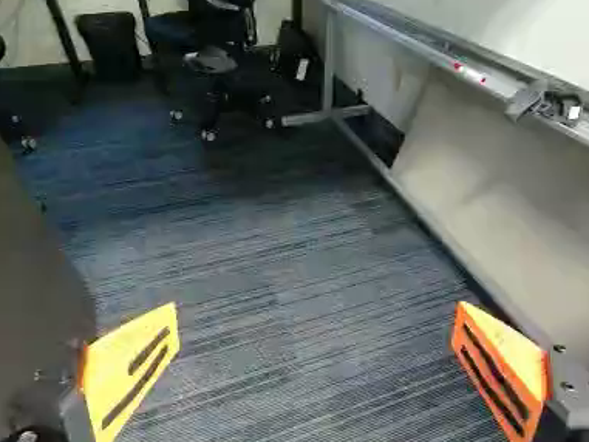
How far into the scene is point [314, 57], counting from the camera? Somewhere near 2.77 metres.
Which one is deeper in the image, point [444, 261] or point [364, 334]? Probably point [444, 261].
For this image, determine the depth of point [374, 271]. That's 1.35 metres.
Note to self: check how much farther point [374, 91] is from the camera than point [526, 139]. Depth difference is 1.09 metres.
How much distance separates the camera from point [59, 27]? Approximately 2.58 metres.
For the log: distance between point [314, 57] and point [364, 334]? Best guess: 2.26 metres.
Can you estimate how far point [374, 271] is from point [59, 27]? Roughly 2.72 metres.
